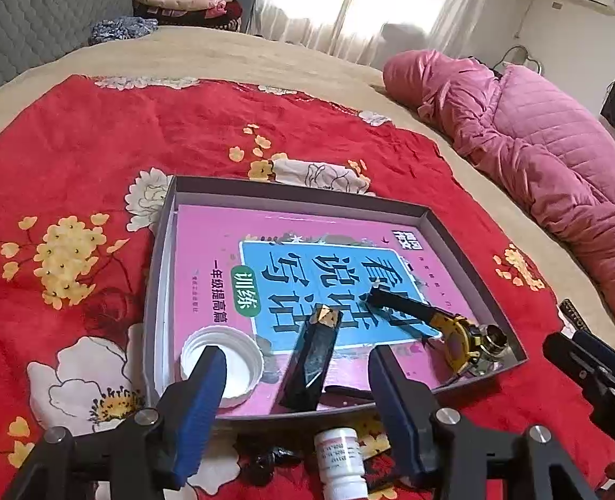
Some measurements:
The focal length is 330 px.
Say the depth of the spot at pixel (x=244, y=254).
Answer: Approx. 0.281 m.
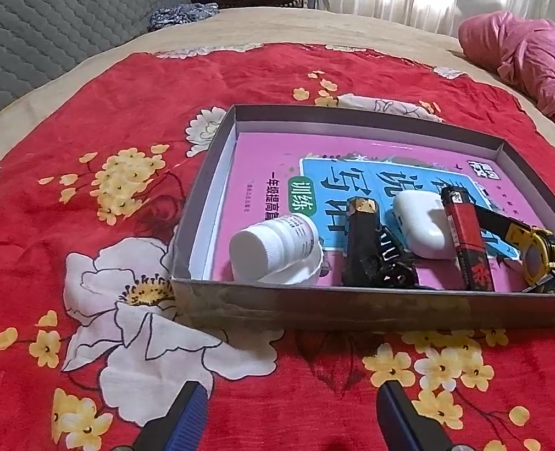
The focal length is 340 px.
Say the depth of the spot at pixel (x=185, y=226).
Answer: Approx. 0.187 m.
